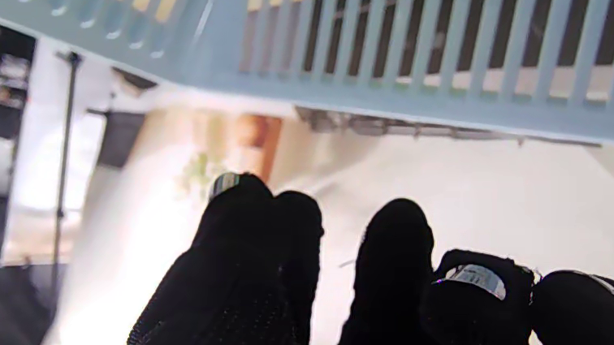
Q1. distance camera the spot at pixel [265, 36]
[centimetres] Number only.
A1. 37.9

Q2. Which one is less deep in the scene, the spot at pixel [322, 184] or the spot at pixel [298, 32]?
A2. spot at pixel [298, 32]

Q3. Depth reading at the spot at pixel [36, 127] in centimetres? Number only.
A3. 265.7

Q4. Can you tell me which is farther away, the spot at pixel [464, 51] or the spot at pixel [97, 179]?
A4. spot at pixel [97, 179]

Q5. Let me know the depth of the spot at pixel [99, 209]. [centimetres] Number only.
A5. 106.5

